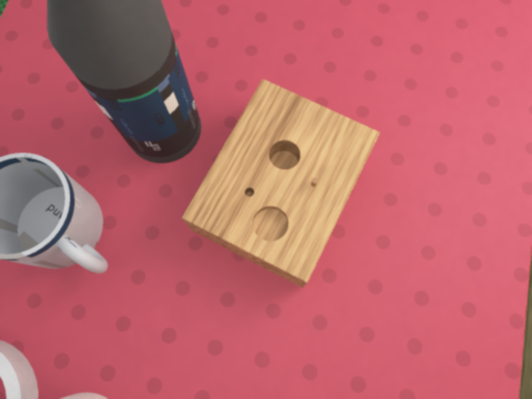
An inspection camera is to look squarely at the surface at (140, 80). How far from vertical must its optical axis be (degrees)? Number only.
89

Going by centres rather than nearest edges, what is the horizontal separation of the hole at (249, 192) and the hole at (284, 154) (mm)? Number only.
39

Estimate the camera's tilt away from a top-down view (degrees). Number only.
16

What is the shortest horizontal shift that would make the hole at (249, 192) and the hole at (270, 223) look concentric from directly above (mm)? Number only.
28

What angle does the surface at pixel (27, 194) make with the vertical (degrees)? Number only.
2

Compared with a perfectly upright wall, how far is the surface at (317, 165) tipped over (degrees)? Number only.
90

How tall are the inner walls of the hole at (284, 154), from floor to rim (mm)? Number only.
22

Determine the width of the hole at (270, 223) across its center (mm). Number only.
26

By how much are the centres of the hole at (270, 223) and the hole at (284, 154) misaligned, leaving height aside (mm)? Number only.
54

